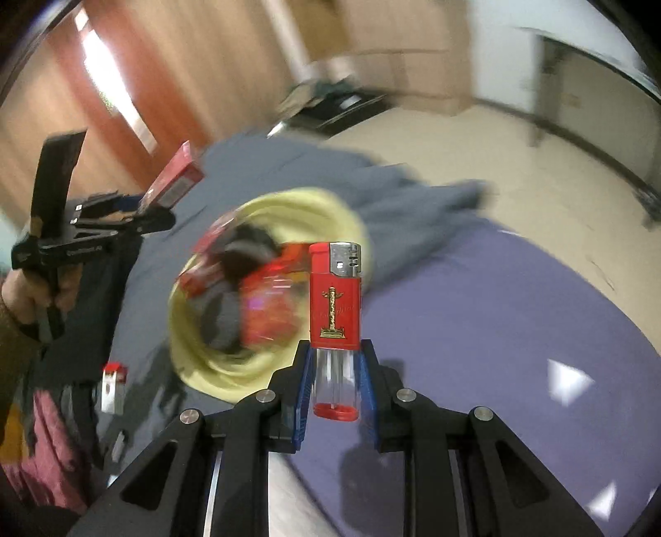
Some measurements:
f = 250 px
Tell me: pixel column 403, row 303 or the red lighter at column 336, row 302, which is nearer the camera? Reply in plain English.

the red lighter at column 336, row 302

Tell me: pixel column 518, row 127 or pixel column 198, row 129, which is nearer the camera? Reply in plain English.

pixel column 518, row 127

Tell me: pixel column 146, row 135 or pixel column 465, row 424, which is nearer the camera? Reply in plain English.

pixel column 465, row 424

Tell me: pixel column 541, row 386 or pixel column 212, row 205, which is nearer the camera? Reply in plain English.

pixel column 541, row 386

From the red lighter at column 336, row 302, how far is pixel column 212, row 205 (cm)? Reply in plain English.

The distance is about 51.0 cm.

